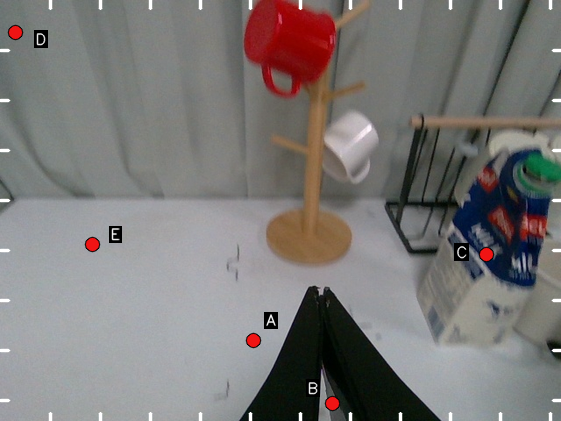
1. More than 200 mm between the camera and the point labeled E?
yes
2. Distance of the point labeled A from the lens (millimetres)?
373 mm
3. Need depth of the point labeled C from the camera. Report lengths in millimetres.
320 mm
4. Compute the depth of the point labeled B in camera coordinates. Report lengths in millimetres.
81 mm
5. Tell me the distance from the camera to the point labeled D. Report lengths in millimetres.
429 mm
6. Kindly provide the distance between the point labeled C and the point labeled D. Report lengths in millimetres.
591 mm
